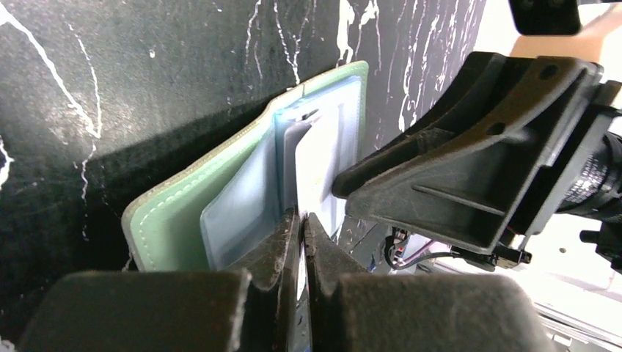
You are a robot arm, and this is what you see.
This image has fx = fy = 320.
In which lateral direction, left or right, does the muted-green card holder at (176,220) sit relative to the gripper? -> Left
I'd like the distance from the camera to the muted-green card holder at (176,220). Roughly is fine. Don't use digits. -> Ten centimetres
